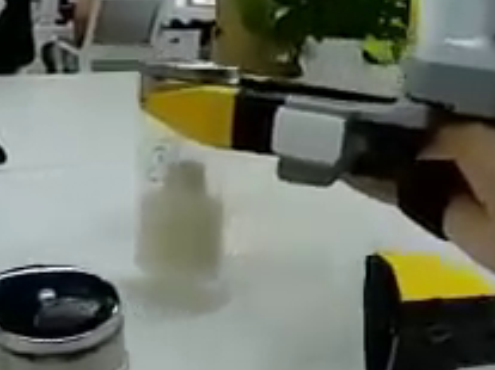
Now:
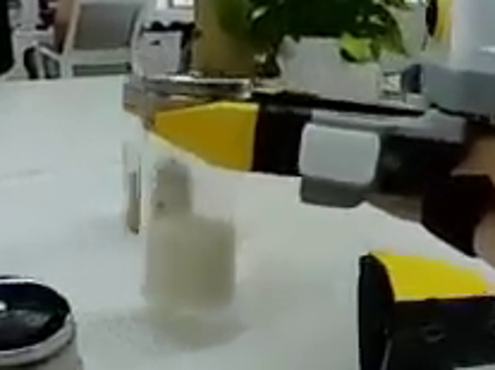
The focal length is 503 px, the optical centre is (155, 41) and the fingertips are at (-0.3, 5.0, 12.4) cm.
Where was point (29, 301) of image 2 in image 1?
[79, 290]
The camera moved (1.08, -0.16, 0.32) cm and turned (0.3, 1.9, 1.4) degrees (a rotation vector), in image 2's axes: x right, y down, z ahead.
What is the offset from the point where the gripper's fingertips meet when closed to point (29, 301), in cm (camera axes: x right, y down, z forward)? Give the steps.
In image 1: (79, 290)
Lens distortion: too large to triangulate
Depth by eye ≈ 12.9 cm
Right of the camera ≈ -3.6 cm
Down from the camera ≈ 7.6 cm
Offset = (right, down, depth) − fingertips = (-3.6, 7.6, 12.9) − (-0.3, 5.0, 12.4) = (-3.3, 2.6, 0.5) cm
If I closed now, would that point be between the fingertips? no
